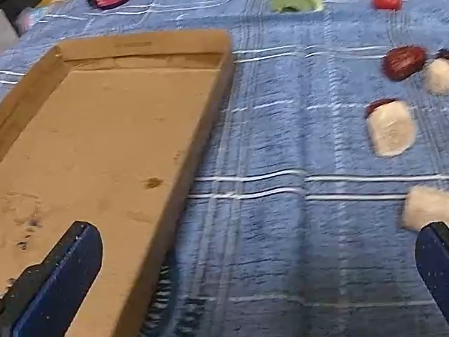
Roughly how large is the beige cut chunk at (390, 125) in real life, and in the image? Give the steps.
Physical size ~ 3.6 cm
Opposite edges: (384, 104), (399, 154)
Size in pixels = sqrt((399 - 384)**2 + (154 - 104)**2) = 52 px
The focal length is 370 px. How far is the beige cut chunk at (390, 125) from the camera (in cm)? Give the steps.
Depth = focal length * physical size / size in pixels = 370 * 3.6 / 52 = 25.6 cm
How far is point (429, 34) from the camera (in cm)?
35.8
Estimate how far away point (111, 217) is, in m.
0.228
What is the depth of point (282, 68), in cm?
33.2
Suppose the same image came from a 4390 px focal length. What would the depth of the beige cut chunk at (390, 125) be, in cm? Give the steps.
Depth = focal length * physical size / size in pixels = 4390 * 3.6 / 52 = 303.9 cm
